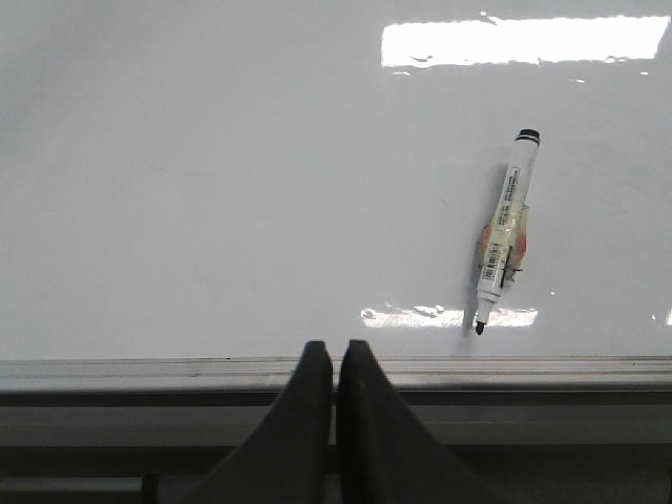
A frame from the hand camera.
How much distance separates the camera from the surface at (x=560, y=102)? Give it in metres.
approximately 0.375m

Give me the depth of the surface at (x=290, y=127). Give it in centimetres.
approximately 37.2cm

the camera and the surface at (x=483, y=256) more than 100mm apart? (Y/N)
Y

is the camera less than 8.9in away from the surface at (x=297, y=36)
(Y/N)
N

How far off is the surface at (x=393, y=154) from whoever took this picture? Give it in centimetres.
approximately 36.5cm

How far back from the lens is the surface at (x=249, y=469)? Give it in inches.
approximately 2.7in

